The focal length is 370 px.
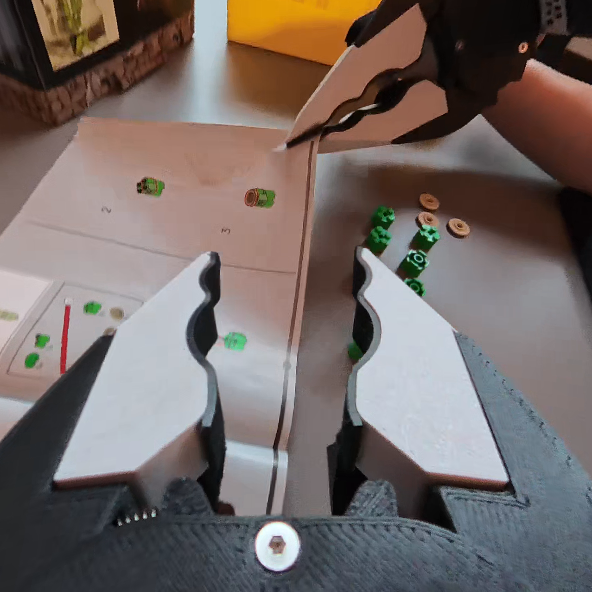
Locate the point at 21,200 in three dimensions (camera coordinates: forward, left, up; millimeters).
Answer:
(221, 167, 58)

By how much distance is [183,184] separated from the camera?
26.0cm

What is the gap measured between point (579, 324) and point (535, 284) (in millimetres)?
40

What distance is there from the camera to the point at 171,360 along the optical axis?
8.5 centimetres

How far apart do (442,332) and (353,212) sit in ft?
0.677

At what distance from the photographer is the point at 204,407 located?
74mm

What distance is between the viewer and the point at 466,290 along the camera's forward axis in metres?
0.271

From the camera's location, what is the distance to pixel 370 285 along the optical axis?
11.0 cm

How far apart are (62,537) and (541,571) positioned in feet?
0.223

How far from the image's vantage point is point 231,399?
7.46 inches

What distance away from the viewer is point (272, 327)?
218 mm

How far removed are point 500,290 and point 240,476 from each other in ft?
0.738

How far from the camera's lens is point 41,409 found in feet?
0.240

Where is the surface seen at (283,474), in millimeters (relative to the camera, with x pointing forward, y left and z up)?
(172, 6, -81)

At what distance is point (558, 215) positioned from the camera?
350 millimetres

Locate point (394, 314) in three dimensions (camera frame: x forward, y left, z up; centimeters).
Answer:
(9.9, -2.6, -0.5)
